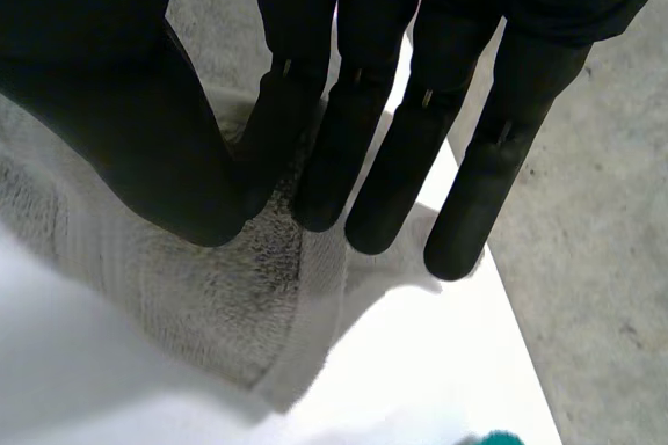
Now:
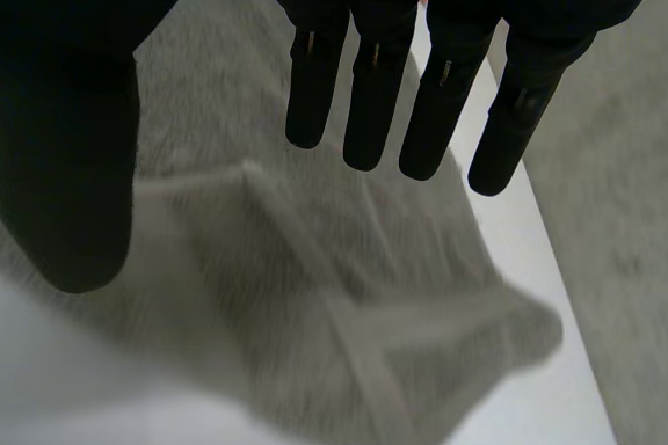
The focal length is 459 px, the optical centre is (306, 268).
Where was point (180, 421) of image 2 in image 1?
[4, 332]
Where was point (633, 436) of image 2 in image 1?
[538, 333]
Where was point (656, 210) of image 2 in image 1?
[548, 114]
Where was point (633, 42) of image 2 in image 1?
out of view
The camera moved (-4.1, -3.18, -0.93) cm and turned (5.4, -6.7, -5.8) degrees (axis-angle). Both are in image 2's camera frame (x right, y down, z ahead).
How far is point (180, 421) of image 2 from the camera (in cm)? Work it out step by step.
Match in image 1: (4, 332)
Lens distortion: small
With the camera's turn undone = (4, 332) rotated by (-5.4, 6.7, 5.8) degrees = (66, 344)
Parallax in x = 66 - 180 = -114 px
Pixels from centre = 66 - 306 = -240 px
Depth = (focal length * move right - pixels from centre * move ahead) / parallax = (459 * (-4.1) - (-240) * (-0.93)) / (-114) = (-1881.9 - 223.2) / (-114) = -2105.1 / (-114) = 18.5 cm
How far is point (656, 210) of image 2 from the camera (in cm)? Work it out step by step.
Match in image 1: (548, 114)
Lens distortion: small
With the camera's turn undone = (548, 114) rotated by (-5.4, 6.7, 5.8) degrees = (627, 180)
Parallax in y = 180 - 210 = -30 px
Pixels from centre = 180 - 268 = -88 px
Depth = (focal length * move down - pixels from centre * move ahead) / parallax = (459 * (-3.18) - (-88) * (-0.93)) / (-30) = (-1459.62 - 81.84) / (-30) = -1541.46 / (-30) = 51.4 cm
